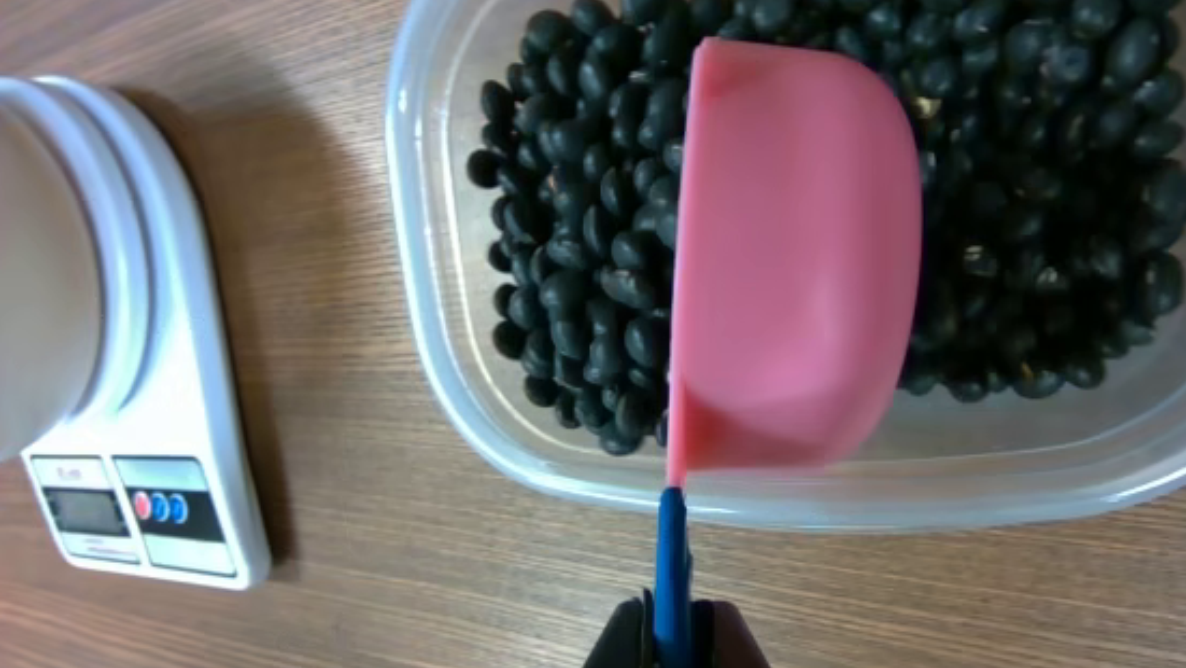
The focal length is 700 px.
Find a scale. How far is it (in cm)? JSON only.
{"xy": [138, 470], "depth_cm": 30.1}
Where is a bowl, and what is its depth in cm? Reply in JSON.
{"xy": [1004, 460], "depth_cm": 11.1}
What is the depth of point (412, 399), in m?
0.256
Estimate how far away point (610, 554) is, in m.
0.230
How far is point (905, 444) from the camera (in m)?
0.183
